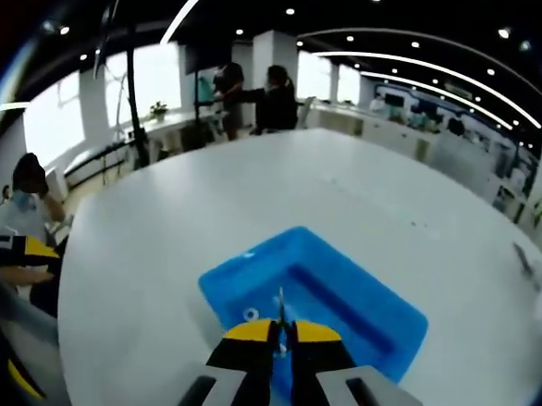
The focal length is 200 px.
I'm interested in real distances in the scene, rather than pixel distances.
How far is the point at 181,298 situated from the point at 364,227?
286 mm

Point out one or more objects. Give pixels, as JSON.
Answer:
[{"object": "tweezers", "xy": [280, 307]}]

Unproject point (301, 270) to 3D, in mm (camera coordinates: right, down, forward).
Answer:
(35, 77, 214)

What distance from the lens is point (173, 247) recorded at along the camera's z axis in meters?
0.253

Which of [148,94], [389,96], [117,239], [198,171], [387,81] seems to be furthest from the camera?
[387,81]

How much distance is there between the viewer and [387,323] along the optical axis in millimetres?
134

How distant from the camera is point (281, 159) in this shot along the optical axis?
54.8 centimetres

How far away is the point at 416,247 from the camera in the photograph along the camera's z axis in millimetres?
249

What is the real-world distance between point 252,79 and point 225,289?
435.8 centimetres

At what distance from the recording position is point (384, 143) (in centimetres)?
212.0

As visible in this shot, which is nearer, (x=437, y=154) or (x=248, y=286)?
(x=248, y=286)

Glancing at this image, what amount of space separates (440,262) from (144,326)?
0.421 meters

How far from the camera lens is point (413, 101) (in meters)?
3.613

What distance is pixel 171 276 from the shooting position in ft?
0.691

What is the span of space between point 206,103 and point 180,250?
5.323ft

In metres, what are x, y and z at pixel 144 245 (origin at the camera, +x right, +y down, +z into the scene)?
(-0.197, 0.060, 0.254)

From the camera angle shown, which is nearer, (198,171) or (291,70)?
(198,171)

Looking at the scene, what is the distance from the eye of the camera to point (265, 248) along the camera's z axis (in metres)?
0.189
